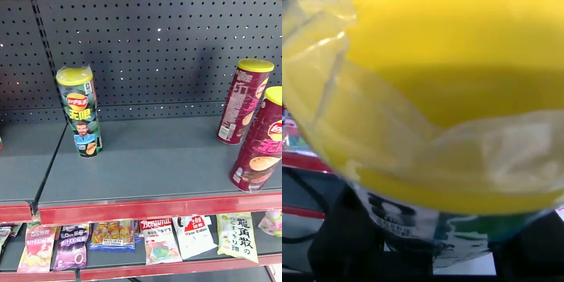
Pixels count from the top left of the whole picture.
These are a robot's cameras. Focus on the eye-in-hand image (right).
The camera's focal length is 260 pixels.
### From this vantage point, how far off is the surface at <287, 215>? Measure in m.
0.983 m

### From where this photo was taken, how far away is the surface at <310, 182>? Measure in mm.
991 mm

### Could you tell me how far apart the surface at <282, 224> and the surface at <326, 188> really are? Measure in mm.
216 mm

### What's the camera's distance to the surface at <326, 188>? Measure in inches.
39.1 in

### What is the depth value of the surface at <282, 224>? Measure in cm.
96.8 cm

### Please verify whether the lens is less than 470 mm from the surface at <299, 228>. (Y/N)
N

